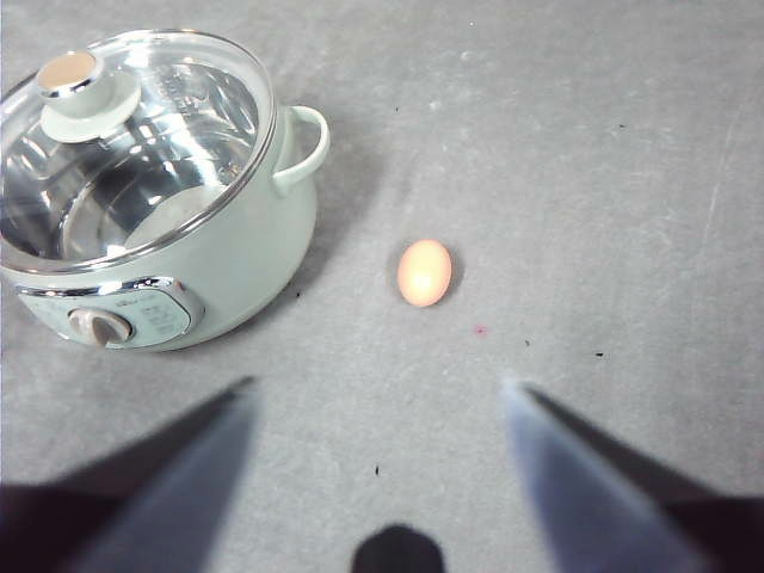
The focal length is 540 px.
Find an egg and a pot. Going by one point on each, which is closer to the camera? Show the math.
Egg: at (425, 262), depth ≈ 42.2 cm
Pot: at (158, 221), depth ≈ 49.7 cm
Comparison: 42.2 < 49.7
Closer to the camera: egg
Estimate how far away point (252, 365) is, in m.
0.434
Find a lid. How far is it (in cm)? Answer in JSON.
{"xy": [141, 130], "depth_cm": 46.1}
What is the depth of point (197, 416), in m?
0.103
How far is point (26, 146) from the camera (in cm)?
42.2
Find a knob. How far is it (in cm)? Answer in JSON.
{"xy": [99, 327], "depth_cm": 36.2}
